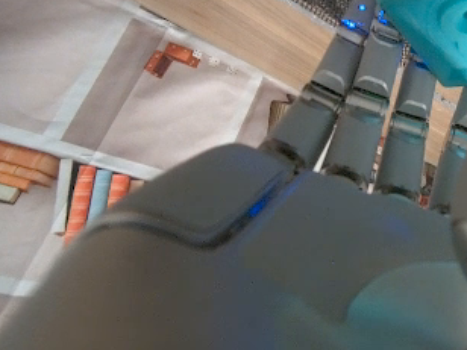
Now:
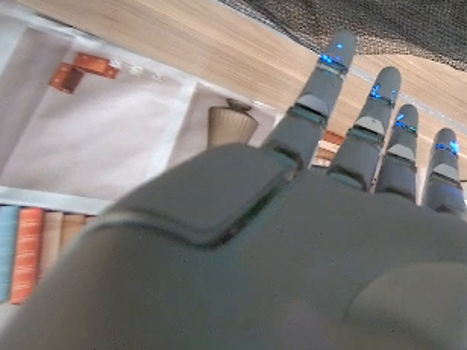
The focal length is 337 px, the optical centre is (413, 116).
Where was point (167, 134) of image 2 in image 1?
[234, 121]
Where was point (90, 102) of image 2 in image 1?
[174, 87]
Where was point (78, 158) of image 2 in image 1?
[160, 135]
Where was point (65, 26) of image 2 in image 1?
[161, 18]
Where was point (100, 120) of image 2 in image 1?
[181, 103]
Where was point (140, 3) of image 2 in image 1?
[224, 3]
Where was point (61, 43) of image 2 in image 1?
[156, 33]
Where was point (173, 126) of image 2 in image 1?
[240, 115]
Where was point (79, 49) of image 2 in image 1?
[170, 39]
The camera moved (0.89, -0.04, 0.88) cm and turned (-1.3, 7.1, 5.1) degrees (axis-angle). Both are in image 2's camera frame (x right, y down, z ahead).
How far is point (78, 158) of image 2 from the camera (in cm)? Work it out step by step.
Match in image 1: (160, 135)
Lens distortion: small
With the camera's turn undone = (160, 135) rotated by (1.3, -7.1, -5.1) degrees = (91, 156)
Disparity in x = 91 - 78 = 13 px
Pixels from centre = 91 - 413 = -322 px
Depth = (focal length · move right - pixels from centre · move ahead) / disparity = (337 · 0.89 - (-322) · 0.88) / 13 = (299.93 - (-283.36)) / 13 = 583.29 / 13 = 44.9 cm
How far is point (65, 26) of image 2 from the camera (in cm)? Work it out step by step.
Match in image 1: (161, 18)
Lens distortion: small, but non-square pixels can throw off triangulation
Estimated depth ≈ 45.3 cm
